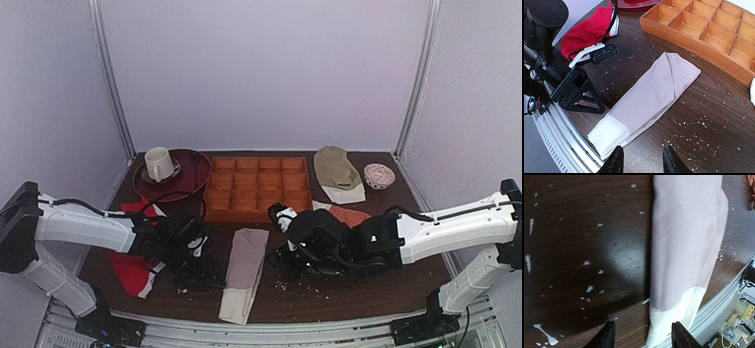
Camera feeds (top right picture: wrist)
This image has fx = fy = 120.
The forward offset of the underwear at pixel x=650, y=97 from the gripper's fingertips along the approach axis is 16 cm.
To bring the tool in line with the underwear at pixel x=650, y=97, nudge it right.
